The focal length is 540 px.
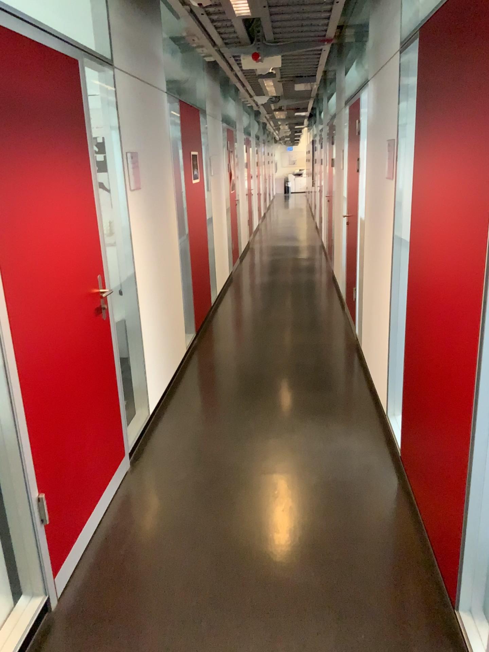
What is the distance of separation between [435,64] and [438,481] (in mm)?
1554

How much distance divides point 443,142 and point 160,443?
90.2 inches

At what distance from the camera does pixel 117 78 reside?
304cm

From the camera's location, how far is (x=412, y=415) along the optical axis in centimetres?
261

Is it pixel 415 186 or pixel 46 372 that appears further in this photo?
pixel 415 186

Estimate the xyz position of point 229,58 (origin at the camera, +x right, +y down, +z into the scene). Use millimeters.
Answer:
(-94, -1721, 3594)

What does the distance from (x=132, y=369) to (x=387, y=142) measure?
204cm

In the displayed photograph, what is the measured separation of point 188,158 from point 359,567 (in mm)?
3727

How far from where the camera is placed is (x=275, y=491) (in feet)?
9.12

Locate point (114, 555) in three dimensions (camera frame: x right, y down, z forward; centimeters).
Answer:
(-56, 103, 237)

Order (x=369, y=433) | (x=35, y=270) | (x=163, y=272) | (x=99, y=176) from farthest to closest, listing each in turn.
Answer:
(x=163, y=272) → (x=369, y=433) → (x=99, y=176) → (x=35, y=270)

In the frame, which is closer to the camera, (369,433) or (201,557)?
(201,557)

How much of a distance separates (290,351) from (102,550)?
273 cm

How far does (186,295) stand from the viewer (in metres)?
4.82

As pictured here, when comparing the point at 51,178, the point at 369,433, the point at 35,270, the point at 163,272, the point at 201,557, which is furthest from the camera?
the point at 163,272

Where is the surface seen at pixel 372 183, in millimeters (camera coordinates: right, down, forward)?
(897, -946, 3797)

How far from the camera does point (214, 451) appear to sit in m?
3.20

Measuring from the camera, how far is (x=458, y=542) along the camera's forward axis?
73.5 inches

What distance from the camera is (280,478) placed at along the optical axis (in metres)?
2.89

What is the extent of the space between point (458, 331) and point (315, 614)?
1.16 metres

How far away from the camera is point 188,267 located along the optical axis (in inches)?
193

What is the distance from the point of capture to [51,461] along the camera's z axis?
2088mm

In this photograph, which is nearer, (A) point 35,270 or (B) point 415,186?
(A) point 35,270
